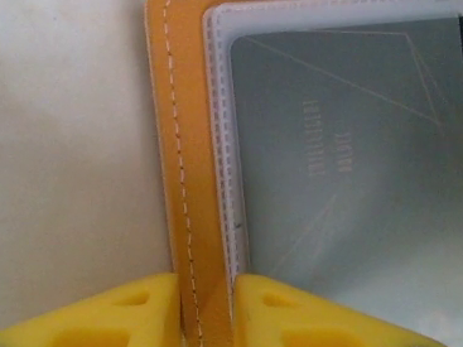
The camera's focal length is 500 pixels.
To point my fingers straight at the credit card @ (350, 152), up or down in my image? up
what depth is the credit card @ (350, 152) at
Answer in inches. ~4.0 inches
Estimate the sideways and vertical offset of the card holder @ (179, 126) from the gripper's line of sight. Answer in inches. 0.2 inches to the left; 1.2 inches up
